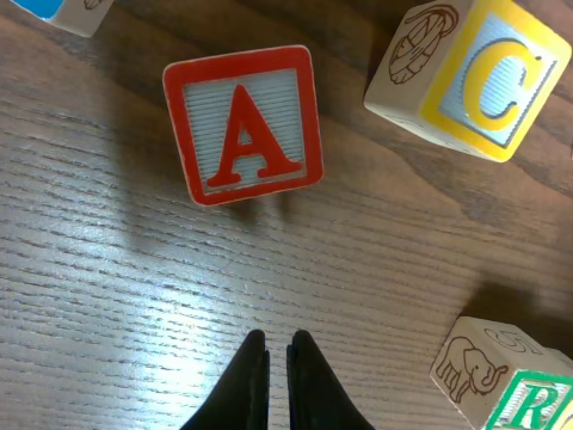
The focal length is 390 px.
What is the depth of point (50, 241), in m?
0.108
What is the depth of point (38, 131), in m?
0.098
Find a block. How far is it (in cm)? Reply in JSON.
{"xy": [475, 63], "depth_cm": 8.4}
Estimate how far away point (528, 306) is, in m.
0.155
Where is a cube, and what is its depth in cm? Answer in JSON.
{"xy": [509, 386], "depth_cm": 12.3}
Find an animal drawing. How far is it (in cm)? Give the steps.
Location: (467, 372)
Edges: (443, 357), (491, 391)
Apparent size = √((491 - 443)² + (391 - 357)²) = 59 px
True size ≈ 2.1 cm
Depth = focal length · true size / apparent size = 390 · 2.1 / 59 = 13.9 cm
